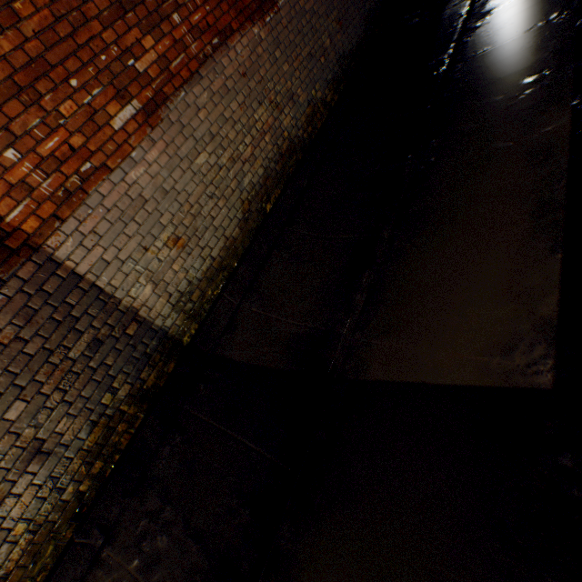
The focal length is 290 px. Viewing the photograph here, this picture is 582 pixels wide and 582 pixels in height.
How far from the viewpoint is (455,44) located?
16.2ft

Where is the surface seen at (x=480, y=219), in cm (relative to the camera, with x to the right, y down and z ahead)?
(180, -68, 277)

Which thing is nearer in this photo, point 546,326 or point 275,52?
point 546,326

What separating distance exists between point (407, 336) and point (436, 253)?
920mm

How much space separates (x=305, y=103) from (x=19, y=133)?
3.65m

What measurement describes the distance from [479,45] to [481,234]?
4.15 m

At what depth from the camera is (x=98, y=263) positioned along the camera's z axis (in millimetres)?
2617

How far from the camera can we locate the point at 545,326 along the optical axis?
1.97 m

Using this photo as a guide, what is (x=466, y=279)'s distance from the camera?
2.50 m

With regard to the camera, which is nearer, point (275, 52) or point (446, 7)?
point (275, 52)

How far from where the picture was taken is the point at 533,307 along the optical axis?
208 cm

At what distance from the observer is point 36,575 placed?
237 cm

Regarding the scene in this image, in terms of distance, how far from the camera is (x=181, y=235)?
3.16m

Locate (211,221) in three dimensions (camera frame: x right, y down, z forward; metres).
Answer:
(-0.93, -0.81, 3.41)

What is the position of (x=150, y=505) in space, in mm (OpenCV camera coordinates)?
(-1273, 1940, 2637)

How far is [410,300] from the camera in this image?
271cm

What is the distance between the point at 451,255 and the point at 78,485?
3.94 metres

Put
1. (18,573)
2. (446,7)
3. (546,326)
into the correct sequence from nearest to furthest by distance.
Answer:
(546,326) → (18,573) → (446,7)

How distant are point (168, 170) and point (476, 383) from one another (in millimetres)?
3345

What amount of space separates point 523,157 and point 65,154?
4.21 meters

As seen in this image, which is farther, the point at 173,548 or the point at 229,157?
the point at 229,157

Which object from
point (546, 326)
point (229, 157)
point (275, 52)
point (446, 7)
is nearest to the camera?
point (546, 326)

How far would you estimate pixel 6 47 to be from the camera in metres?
2.10
